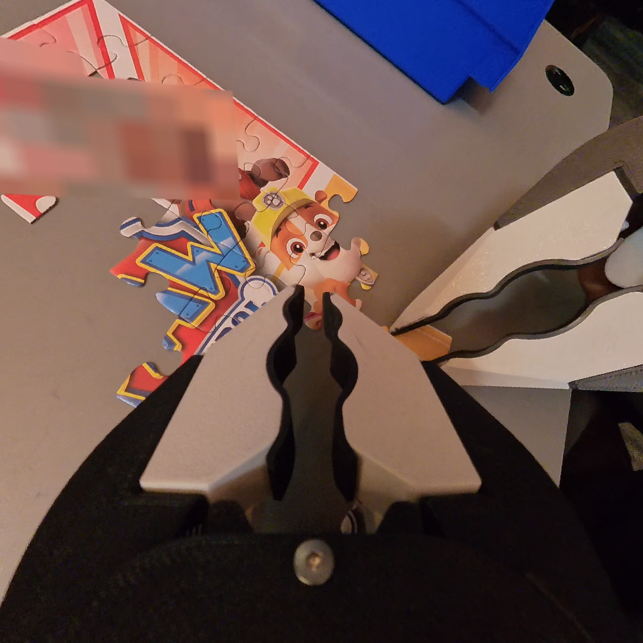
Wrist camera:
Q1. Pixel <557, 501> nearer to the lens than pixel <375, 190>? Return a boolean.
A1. True

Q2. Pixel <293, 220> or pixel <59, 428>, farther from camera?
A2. pixel <293, 220>

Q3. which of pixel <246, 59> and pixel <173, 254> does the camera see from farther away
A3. pixel <246, 59>

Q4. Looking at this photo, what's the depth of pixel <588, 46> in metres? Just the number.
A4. 2.069

